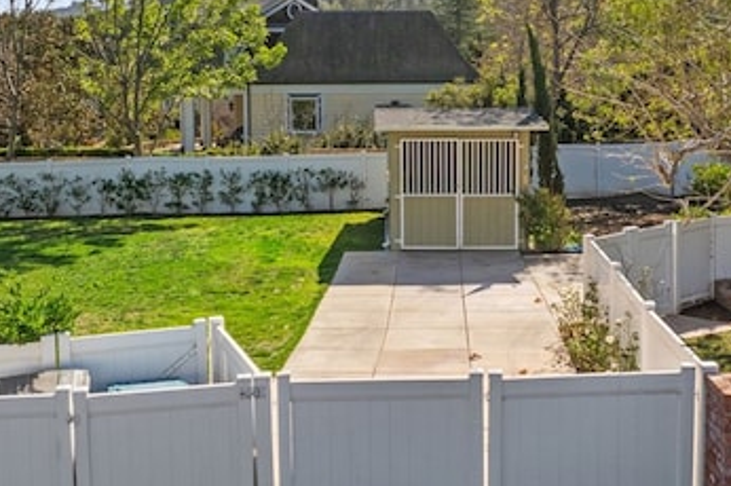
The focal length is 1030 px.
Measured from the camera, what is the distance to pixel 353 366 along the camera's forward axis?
34.9ft

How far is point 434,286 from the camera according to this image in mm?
14742

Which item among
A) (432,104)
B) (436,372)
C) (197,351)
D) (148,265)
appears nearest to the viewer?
(197,351)

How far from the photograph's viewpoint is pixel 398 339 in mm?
11765

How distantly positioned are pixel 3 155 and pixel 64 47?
18.0ft

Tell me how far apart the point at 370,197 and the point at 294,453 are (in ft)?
57.4

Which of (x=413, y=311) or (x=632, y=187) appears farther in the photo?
(x=632, y=187)

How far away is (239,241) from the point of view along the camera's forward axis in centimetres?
1875

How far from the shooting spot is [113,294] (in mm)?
14293

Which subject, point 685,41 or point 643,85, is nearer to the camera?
point 643,85

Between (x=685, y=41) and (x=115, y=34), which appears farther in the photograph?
(x=115, y=34)

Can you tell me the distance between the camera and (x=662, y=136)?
38.5ft

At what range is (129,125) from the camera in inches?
1056

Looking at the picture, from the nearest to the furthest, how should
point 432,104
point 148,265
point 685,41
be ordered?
1. point 685,41
2. point 148,265
3. point 432,104

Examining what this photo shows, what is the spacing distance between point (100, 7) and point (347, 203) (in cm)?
877

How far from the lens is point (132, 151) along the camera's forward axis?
26.7 metres

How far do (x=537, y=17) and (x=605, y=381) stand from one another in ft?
75.9

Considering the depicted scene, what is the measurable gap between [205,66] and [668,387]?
2366 centimetres

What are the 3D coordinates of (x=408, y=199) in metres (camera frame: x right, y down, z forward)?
(0.73, -0.74, 17.60)

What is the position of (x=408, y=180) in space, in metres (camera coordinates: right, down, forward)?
(0.73, -1.06, 17.58)

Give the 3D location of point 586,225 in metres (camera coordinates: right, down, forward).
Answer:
(4.42, -0.37, 20.78)

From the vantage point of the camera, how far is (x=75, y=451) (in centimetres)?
579

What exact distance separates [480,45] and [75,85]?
54.6 feet
